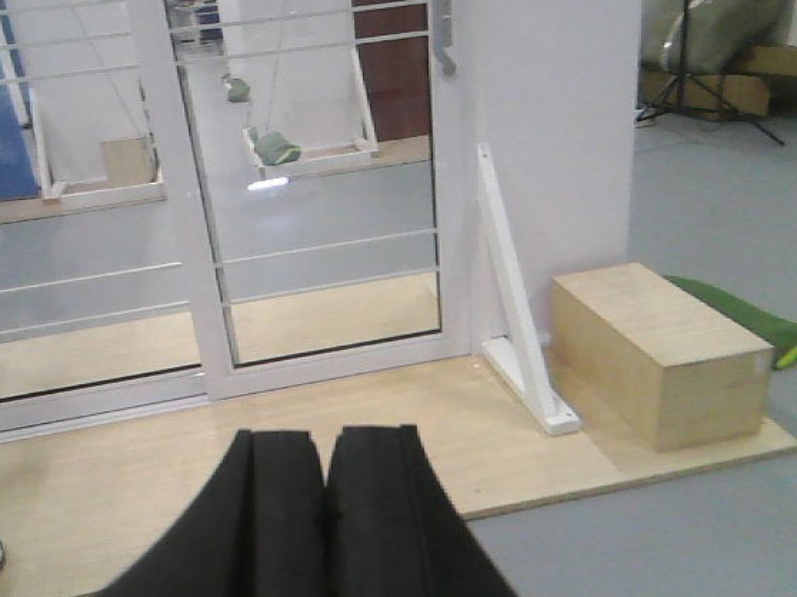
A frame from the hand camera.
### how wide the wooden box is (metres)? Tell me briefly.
The wooden box: about 0.32 meters.

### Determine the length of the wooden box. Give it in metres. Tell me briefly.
Roughly 0.55 meters.

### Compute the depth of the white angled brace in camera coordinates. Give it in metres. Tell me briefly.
Somewhere near 1.66 meters.

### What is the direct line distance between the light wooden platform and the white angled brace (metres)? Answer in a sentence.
They're about 0.88 meters apart.

